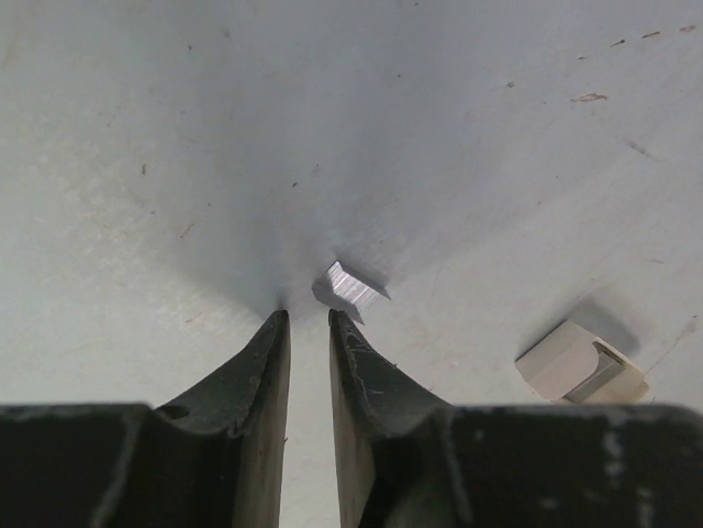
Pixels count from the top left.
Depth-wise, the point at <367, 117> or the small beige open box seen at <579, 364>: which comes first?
Closer: the point at <367, 117>
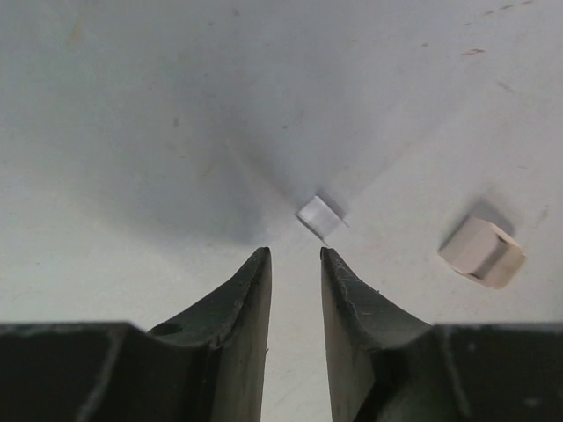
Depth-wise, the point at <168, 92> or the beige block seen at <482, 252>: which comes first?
Closer: the point at <168, 92>
